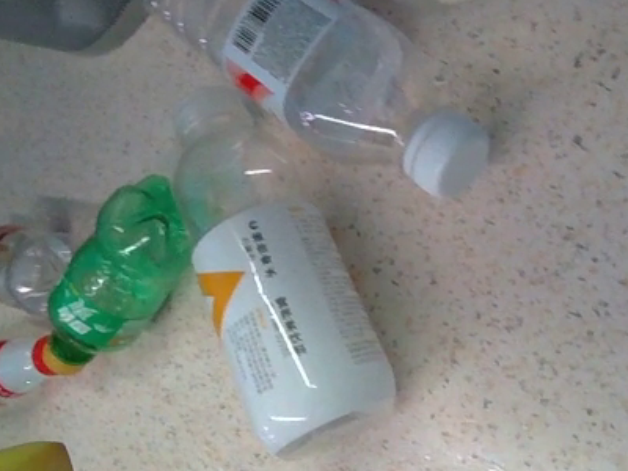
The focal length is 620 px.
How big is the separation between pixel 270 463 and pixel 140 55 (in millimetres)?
287

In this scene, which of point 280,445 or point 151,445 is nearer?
point 280,445

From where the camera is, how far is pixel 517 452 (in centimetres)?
24.8

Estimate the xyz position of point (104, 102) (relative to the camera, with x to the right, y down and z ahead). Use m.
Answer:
(-0.155, -0.098, 0.466)

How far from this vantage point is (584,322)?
232 mm

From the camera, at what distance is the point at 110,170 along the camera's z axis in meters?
0.458

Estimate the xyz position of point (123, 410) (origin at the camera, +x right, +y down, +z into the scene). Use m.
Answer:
(-0.134, 0.123, 0.438)

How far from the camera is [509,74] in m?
0.256

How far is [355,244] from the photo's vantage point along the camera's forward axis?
0.307 metres

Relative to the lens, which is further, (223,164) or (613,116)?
(223,164)

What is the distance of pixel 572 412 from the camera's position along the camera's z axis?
0.233m

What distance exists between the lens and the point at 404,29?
0.292 m

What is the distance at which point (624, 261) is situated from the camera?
0.732ft

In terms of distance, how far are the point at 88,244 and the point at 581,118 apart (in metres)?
0.275

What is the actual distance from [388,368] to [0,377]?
348mm

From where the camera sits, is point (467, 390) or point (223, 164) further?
point (223, 164)

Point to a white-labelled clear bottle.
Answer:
(294, 341)

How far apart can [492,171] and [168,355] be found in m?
0.248
